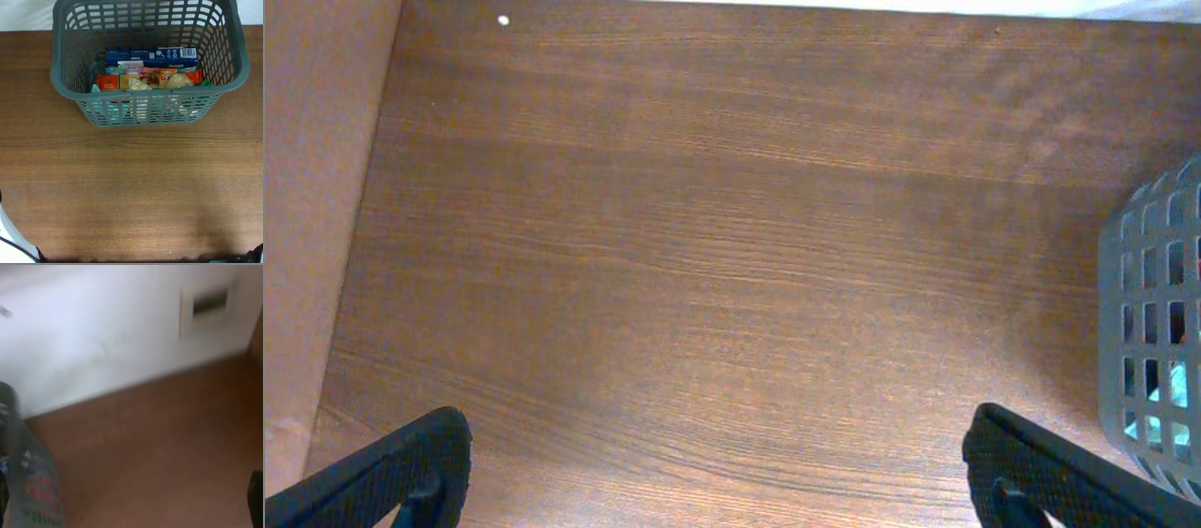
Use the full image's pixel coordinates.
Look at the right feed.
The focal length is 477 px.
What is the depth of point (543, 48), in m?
0.457
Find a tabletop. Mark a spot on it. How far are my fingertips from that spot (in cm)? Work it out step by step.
Where the fingertips would meet: at (727, 433), depth ~ 9.5 cm
Tabletop: at (703, 264), depth ~ 41.3 cm
Ahead = object depth - fingertip depth = 41.3 - 9.5 = 31.8 cm
Right of the fingertips ~ -2.5 cm
Down from the fingertips ~ -3.4 cm
Straight-line distance = sqrt(ahead**2 + right**2 + down**2) = sqrt(31.8**2 + (-2.5)**2 + (-3.4)**2) = 32.1 cm
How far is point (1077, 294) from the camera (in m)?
0.379
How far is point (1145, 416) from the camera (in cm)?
29.6
